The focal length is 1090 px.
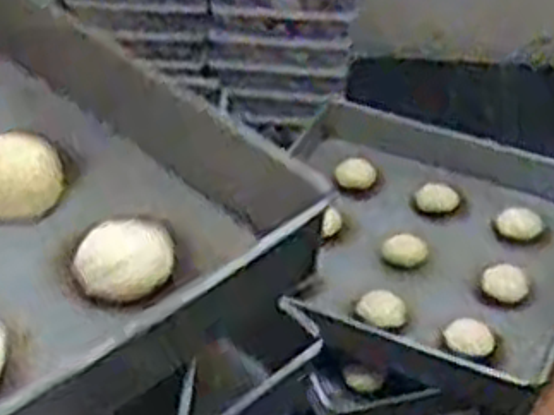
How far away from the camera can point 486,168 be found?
5.214 feet

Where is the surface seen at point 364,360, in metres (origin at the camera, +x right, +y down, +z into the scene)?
(0.104, 0.186, 1.338)

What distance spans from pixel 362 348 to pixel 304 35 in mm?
1356

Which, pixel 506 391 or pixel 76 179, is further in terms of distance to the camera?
pixel 506 391

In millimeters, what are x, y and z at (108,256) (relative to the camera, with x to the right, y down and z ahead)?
(-95, 28, 611)

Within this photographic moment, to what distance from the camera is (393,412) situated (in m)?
1.354

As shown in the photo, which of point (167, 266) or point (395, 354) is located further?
point (395, 354)

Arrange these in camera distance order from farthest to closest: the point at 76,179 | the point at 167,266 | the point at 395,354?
the point at 395,354 → the point at 76,179 → the point at 167,266

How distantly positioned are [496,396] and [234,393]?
0.810 meters

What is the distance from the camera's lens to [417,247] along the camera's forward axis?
147.7 cm

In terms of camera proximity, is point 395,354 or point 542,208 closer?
point 395,354

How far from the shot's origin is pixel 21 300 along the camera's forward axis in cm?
66.1

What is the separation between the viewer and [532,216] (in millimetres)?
1548

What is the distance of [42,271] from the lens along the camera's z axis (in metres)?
0.672

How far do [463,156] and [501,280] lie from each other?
208mm

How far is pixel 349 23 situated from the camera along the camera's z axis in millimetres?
2452

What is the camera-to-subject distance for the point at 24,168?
67.5 centimetres

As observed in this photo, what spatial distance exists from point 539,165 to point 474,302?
27.8 cm

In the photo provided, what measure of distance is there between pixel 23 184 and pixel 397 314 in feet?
2.633

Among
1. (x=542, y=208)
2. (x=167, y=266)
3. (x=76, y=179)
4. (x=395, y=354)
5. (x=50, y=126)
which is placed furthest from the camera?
(x=542, y=208)

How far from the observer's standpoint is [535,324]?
1.422 metres

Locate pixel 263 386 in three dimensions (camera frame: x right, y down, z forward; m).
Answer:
(-0.009, 0.110, 0.670)

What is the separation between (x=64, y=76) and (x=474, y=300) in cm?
79.4
